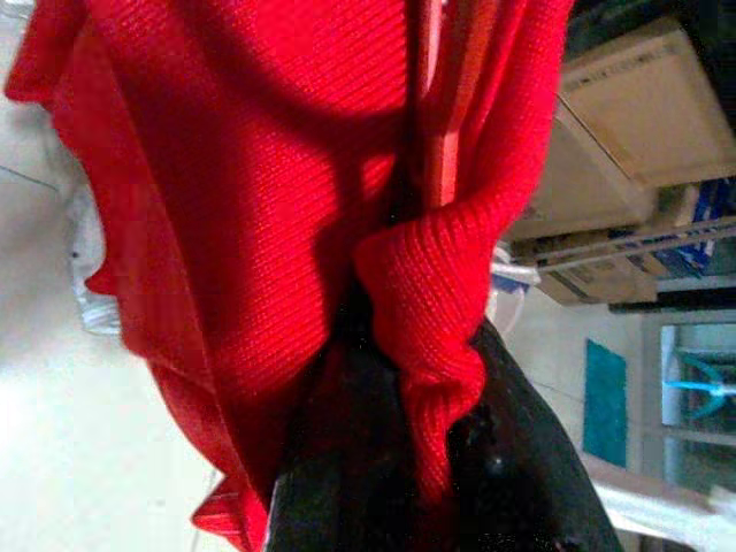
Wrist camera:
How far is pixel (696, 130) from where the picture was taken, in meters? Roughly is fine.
roughly 0.87 m
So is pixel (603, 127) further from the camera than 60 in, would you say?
no
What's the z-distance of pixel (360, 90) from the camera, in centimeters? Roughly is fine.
roughly 7 cm
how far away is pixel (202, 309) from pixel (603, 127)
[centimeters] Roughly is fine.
roughly 101 cm
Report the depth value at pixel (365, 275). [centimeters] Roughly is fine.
roughly 6 cm
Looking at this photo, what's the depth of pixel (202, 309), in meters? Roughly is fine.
roughly 0.07 m
